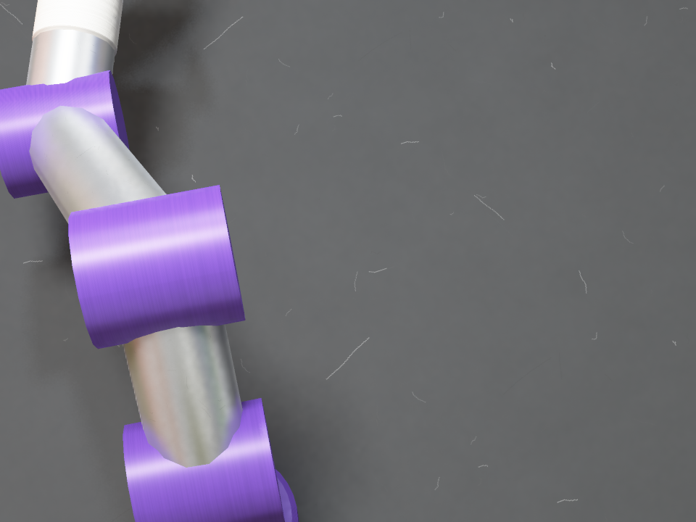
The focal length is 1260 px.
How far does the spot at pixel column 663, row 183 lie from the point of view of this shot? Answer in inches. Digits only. 41.2
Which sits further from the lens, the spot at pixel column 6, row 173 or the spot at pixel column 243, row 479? spot at pixel column 6, row 173
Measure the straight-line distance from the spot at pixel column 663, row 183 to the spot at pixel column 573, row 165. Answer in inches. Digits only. 3.0
